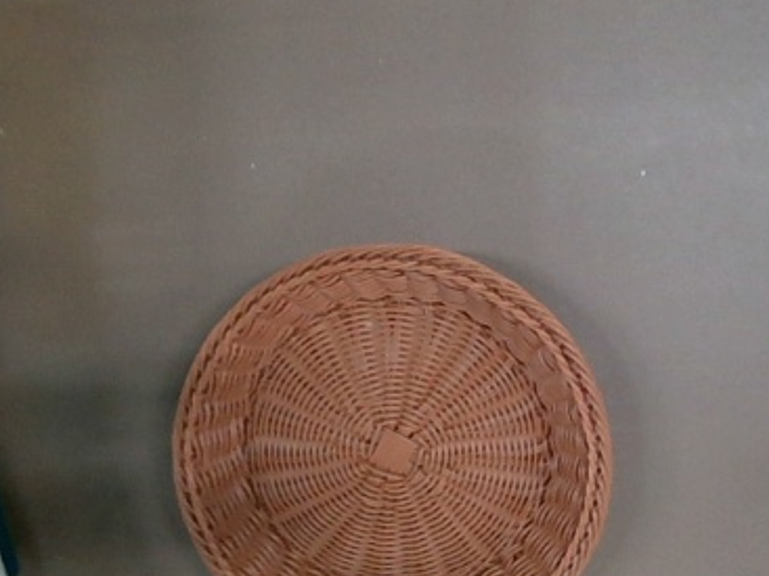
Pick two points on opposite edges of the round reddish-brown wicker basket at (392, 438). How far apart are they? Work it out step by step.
Actual span ≈ 29.0 cm
Opposite edges: (174, 456), (610, 456)
Apparent span = 610 - 174 = 436 px
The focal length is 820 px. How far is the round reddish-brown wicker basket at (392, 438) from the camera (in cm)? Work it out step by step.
Distance from the camera = focal length · actual span / apparent span = 820 · 29.0 / 436 = 54.5 cm
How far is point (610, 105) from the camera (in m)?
0.542
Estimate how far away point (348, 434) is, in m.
0.583
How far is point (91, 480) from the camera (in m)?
0.614
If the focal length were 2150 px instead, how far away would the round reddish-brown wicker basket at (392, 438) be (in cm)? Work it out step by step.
Distance from the camera = focal length · actual span / apparent span = 2150 · 29.0 / 436 = 143.0 cm
